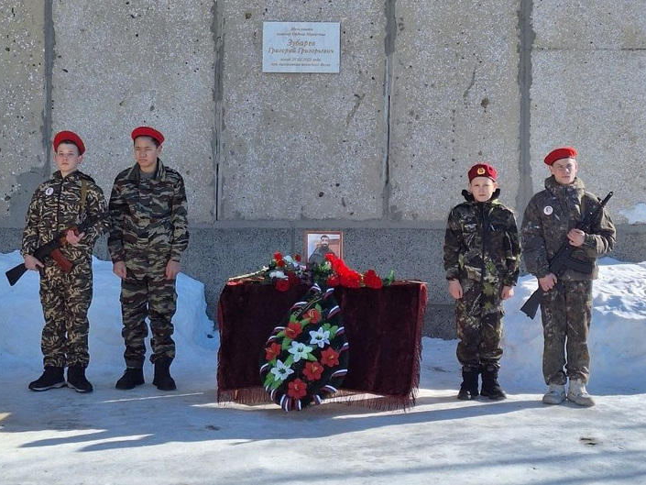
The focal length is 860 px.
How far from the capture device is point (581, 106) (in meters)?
8.34

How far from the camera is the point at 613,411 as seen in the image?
18.2ft

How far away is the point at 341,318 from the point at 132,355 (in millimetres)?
1614

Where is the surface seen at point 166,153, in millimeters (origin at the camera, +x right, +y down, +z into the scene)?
(-1491, -845, 8164)

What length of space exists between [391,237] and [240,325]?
2.84 m

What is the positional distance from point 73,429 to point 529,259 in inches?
123

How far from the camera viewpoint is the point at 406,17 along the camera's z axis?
8220mm

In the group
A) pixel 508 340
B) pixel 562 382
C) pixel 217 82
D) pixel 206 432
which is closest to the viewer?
pixel 206 432

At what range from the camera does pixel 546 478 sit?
13.3 feet

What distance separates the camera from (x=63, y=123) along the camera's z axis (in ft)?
26.6

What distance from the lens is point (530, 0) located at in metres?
8.30

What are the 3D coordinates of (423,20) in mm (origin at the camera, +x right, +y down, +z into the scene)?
(963, -2119, 8230)

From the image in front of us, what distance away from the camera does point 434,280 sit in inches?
325

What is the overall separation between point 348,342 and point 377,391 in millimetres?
369

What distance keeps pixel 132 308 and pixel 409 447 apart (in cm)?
247

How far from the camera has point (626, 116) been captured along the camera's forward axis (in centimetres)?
838

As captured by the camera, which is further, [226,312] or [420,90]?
[420,90]

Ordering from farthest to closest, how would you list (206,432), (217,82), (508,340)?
(217,82) > (508,340) > (206,432)

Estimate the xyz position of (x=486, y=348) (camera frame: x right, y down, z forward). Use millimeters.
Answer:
(1113, 725, 5880)

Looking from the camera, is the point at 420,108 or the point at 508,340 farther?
the point at 420,108

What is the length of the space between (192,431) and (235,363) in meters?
0.87

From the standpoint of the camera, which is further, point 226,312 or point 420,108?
point 420,108

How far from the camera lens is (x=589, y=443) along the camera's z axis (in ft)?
15.5
